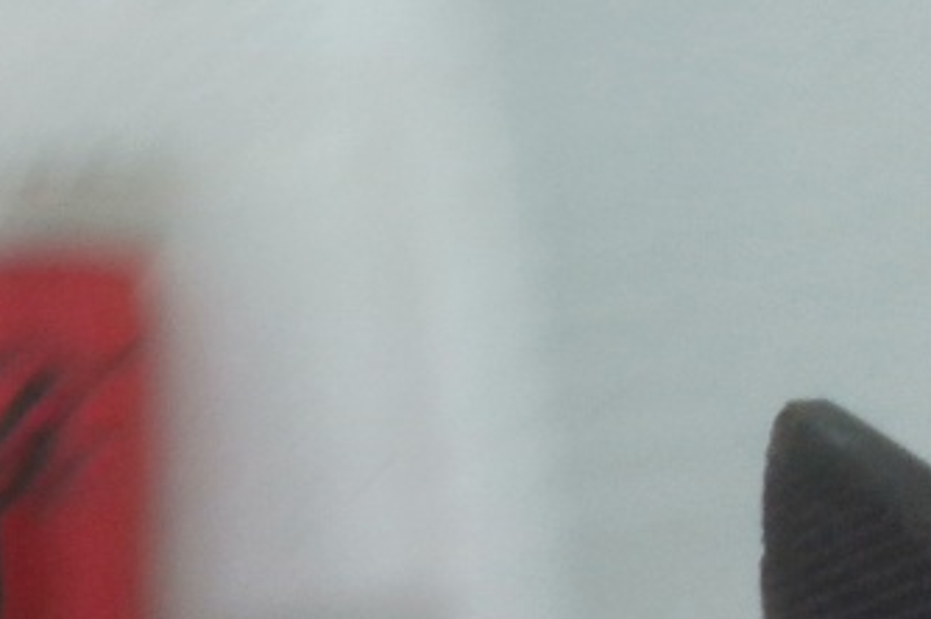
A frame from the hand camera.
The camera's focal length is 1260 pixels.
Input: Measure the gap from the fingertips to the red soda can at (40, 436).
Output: roughly 169 mm
